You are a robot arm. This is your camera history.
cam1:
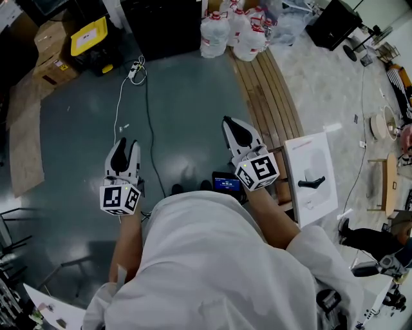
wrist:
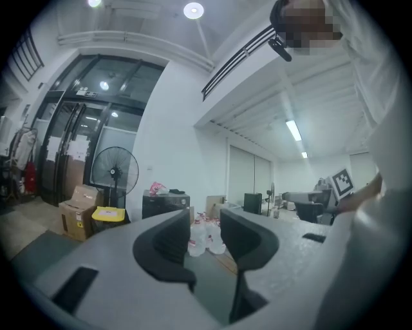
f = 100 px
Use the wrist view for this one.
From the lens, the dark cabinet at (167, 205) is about 1.07 meters away.
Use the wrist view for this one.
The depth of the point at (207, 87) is 2.38 meters.
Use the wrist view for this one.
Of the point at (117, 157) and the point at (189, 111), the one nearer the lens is the point at (117, 157).
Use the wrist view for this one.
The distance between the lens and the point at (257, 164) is 4.24 meters.
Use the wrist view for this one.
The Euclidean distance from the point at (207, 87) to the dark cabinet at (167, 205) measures 3.05 meters.
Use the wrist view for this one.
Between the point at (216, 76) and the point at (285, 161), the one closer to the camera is the point at (216, 76).
